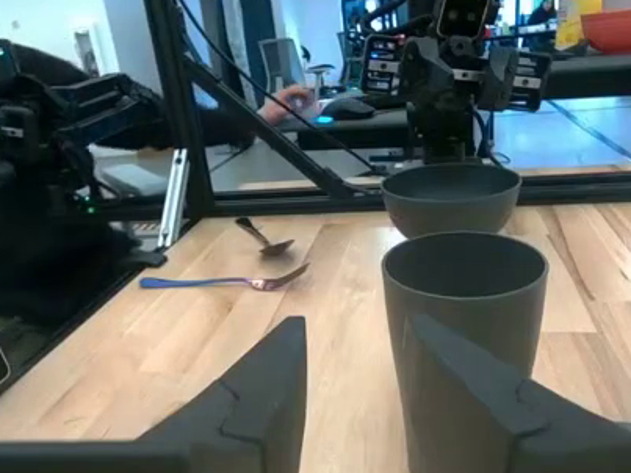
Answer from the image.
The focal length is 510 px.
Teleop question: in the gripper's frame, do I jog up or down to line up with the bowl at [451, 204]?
down
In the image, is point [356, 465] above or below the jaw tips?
below
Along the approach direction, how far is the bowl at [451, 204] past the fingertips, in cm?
38
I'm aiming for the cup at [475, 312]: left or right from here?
right
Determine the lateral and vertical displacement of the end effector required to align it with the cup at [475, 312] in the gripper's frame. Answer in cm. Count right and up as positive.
6, -4
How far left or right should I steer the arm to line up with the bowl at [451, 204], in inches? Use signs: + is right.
5
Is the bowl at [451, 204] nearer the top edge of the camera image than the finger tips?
yes
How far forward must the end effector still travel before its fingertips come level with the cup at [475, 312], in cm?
10
